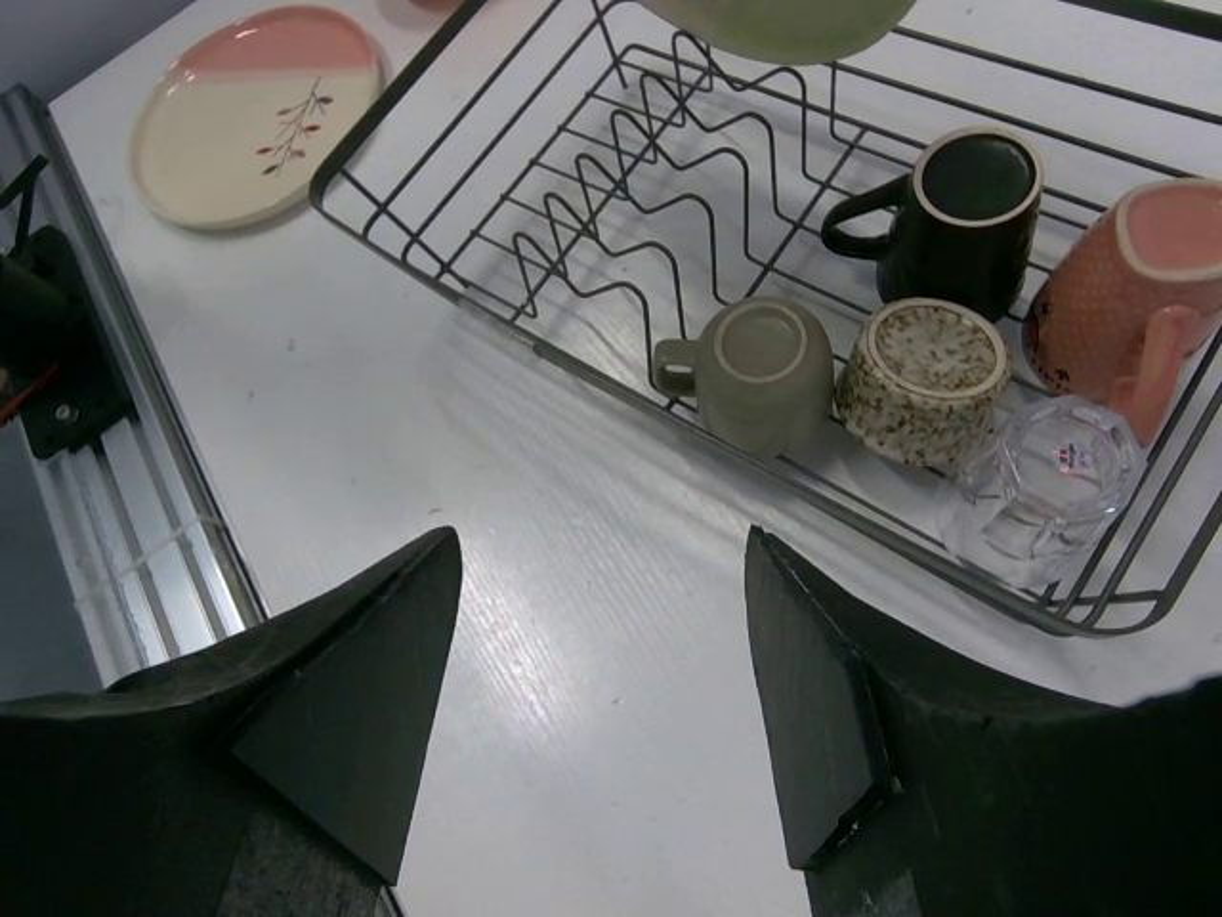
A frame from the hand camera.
**Question:** If the image centre were the origin and the x-axis pointed right, would the pink mug at column 1131, row 304's x value be positive or negative?
**Answer:** positive

**Question:** If the robot turns its camera a little to the left, does the dark mug at column 957, row 247 move toward the middle of the view?
**Answer:** no

